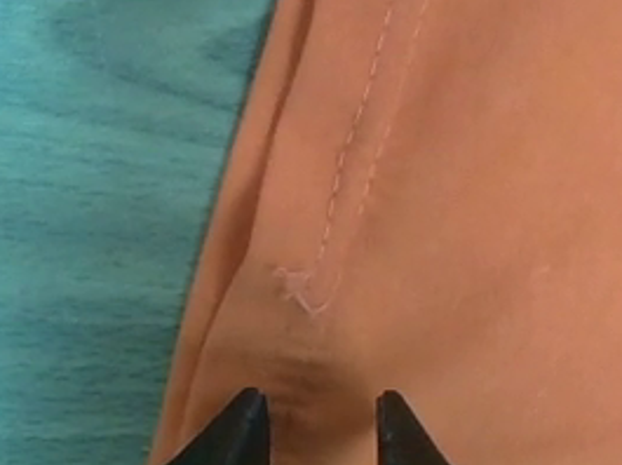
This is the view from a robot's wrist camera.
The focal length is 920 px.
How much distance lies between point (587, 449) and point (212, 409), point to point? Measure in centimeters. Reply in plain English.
Somewhere around 7 cm.
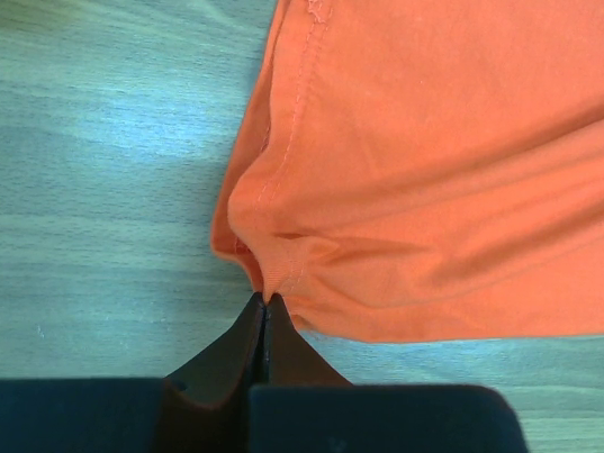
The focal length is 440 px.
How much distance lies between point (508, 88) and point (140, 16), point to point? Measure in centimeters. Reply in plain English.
Somewhere around 15 cm.
